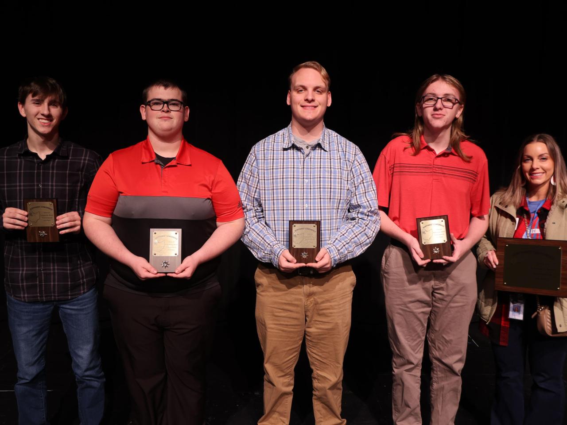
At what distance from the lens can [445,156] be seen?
7.23 feet

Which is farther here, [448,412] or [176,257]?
[448,412]

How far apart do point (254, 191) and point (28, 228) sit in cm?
106

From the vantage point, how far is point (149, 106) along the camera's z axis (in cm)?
188

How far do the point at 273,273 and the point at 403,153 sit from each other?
0.91 m

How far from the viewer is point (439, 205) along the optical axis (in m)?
2.17

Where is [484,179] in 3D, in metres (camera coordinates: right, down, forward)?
(1.05, -0.17, 2.24)

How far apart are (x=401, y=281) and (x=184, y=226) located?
114 centimetres

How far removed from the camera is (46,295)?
2.05m

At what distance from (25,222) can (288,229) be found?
1.23 metres

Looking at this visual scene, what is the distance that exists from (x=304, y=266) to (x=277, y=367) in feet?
1.81

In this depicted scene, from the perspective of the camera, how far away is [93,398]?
220 cm

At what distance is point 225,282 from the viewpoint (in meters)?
3.97

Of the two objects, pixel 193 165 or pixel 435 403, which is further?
pixel 435 403

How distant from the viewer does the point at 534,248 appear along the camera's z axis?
2.01 meters

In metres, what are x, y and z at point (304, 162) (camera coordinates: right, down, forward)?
(0.11, -0.25, 2.09)

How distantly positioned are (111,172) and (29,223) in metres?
0.49

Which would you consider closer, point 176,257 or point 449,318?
point 176,257

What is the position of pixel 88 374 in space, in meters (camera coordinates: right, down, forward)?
(-0.99, 0.82, 2.16)

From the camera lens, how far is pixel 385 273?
7.43 ft

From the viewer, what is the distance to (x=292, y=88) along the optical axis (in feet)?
6.80
